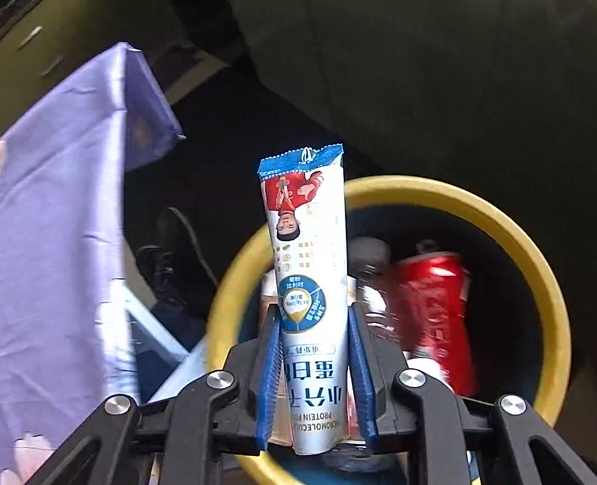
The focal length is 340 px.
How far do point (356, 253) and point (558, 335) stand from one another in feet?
0.521

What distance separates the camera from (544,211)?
465 mm

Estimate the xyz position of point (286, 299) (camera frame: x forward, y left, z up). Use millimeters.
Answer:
(114, 4, -19)

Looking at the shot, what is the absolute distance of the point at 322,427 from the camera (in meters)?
0.105

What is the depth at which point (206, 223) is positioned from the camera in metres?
1.035

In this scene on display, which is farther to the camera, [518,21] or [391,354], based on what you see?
[518,21]

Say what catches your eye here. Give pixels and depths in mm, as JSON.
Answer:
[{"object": "shoe", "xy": [170, 247], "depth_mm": 692}, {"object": "yellow-rimmed bin", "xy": [546, 301], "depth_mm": 169}, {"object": "crushed red can", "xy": [437, 307], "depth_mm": 207}]

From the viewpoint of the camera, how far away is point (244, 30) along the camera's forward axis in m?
0.898

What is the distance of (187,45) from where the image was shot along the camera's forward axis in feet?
4.960

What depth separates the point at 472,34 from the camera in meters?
0.340

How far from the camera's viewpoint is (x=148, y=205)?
1139 mm

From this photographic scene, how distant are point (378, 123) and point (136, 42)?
1470 millimetres

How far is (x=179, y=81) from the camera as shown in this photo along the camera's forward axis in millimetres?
1443

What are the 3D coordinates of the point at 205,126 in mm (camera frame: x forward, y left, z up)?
(1221, 365, 448)

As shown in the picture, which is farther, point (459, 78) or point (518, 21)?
point (459, 78)

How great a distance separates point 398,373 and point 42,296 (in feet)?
0.825

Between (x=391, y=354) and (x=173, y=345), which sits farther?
(x=173, y=345)

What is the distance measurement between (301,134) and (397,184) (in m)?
0.904
